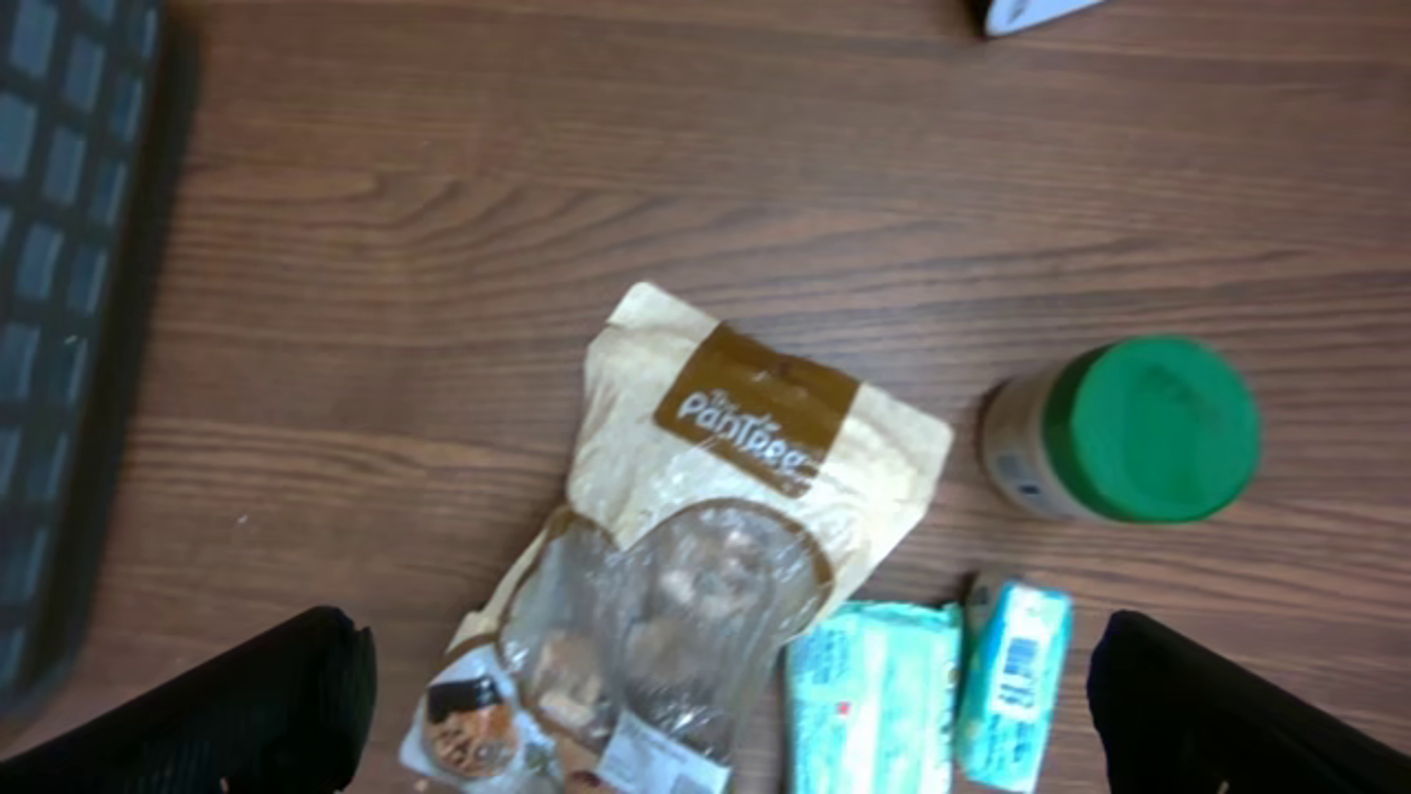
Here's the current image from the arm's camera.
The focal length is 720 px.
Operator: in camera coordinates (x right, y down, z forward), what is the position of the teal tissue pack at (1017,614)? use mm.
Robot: 118, 82, 271
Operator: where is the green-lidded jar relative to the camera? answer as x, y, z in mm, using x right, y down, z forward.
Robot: 141, 12, 244
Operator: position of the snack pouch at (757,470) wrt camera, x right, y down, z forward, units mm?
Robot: 20, 29, 287
